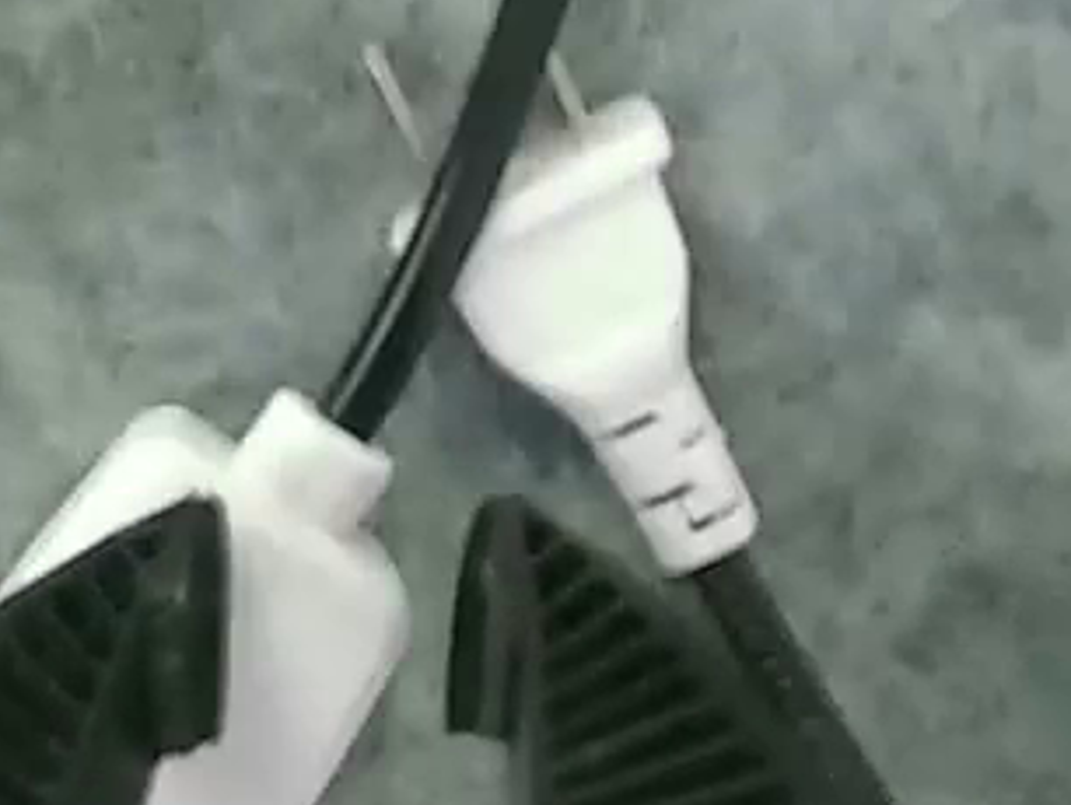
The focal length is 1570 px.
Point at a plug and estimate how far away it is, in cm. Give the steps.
Pixel: (572, 295)
Endpoints: (485, 350), (686, 303)
Span in the image = sqrt((686 - 485)^2 + (350 - 303)^2) = 206 px
True span ≈ 1.7 cm
Distance = focal length * true span / span in the image = 1570 * 1.7 / 206 = 13.0 cm
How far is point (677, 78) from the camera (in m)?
0.139
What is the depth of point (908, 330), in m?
0.144
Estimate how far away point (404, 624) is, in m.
0.134
